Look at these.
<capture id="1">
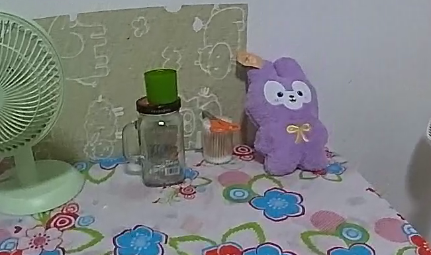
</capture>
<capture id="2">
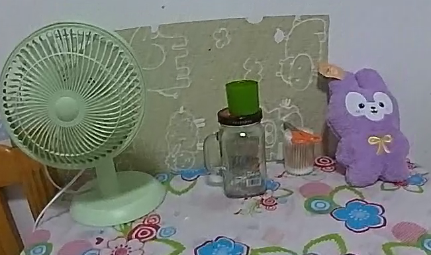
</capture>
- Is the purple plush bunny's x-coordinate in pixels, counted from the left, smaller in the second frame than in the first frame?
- No
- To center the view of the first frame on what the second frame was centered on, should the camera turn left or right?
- Left
